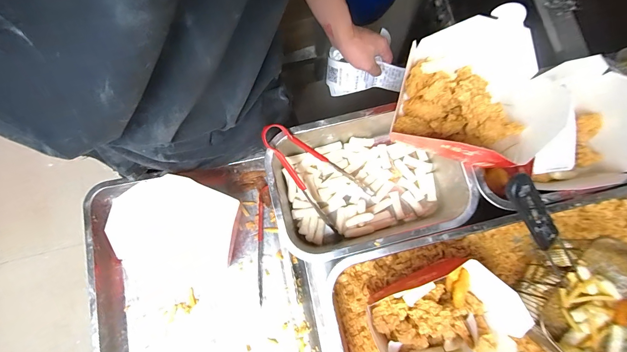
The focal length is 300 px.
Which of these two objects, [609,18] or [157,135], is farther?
[609,18]

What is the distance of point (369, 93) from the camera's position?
1357 mm

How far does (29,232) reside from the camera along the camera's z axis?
1.187 metres

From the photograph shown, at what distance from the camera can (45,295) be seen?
1291 millimetres

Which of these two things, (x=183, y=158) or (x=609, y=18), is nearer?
(x=183, y=158)

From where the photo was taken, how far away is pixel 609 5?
1.060m

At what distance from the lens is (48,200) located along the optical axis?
1.290m

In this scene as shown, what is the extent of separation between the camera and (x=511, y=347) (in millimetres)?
441

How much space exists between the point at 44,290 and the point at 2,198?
0.417 meters

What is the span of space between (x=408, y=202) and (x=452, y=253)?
115 millimetres

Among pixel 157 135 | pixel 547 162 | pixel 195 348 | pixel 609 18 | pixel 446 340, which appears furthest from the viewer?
pixel 609 18

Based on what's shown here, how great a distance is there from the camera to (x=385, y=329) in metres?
0.448

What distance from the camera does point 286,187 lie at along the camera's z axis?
54.7 cm

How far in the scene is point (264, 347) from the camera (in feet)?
1.861

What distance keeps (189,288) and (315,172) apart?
12.98 inches

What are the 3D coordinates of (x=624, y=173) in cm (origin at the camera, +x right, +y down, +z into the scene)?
(48.3, -0.3, 46.6)

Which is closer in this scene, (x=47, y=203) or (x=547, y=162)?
(x=547, y=162)

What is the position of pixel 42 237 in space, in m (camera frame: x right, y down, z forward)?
(-1.064, 0.243, 1.210)

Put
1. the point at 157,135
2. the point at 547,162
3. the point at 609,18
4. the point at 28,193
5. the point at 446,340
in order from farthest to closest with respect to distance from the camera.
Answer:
the point at 28,193 > the point at 609,18 > the point at 547,162 > the point at 446,340 > the point at 157,135

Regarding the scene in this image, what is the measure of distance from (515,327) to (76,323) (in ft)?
5.224

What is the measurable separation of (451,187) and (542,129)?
180 mm

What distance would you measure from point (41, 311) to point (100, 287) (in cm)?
109.3

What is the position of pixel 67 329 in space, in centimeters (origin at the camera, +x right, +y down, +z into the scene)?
(-101.3, 63.5, 126.5)
